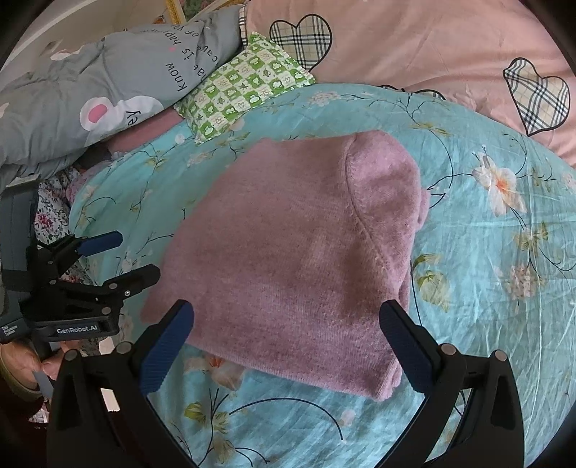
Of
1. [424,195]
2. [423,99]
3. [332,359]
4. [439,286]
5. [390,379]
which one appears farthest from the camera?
[423,99]

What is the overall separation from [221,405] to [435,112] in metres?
0.516

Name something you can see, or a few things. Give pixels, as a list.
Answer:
- grey printed pillow [107, 90]

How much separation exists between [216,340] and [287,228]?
0.333 feet

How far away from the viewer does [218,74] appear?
17.61 inches

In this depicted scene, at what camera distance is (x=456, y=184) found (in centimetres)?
22.4

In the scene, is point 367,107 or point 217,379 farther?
point 367,107

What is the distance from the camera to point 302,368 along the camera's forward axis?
130mm

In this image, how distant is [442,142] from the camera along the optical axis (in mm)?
254

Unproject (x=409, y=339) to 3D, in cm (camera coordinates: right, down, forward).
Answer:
(4.9, 3.9, 7.3)

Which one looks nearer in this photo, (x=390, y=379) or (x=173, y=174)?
(x=390, y=379)

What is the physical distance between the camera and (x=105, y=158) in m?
0.468

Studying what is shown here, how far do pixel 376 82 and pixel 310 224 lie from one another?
0.452 meters

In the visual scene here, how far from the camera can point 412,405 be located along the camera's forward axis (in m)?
0.115

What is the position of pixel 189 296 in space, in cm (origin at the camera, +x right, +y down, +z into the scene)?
(-8.0, 4.5, 16.6)

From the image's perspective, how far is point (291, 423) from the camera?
4.92 inches

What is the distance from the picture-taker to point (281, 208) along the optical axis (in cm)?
17.8

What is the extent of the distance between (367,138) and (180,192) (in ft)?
1.011
